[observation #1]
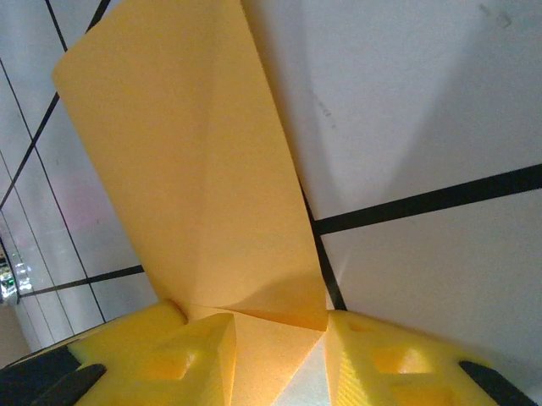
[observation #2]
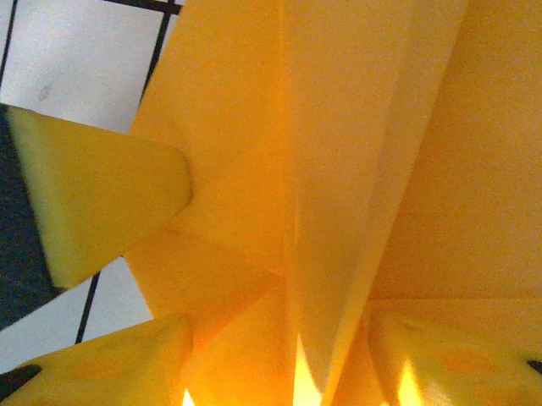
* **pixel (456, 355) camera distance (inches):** 2.7
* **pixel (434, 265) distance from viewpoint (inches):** 3.7
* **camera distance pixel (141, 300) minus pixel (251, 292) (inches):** 1.2
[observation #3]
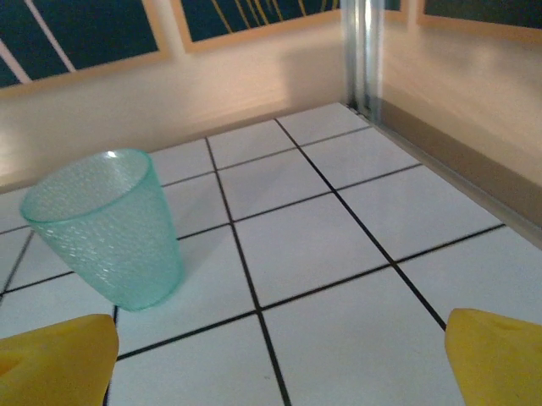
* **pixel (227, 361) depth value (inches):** 7.9
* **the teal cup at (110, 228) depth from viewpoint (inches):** 7.2
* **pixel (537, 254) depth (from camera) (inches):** 8.9
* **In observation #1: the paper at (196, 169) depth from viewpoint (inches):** 4.3
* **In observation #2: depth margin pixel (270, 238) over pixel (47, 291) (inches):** 1.8
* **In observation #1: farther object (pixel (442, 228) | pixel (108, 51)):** pixel (108, 51)
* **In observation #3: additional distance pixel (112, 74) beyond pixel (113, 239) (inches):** 9.1
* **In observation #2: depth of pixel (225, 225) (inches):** 4.4
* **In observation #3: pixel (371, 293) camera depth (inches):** 8.7
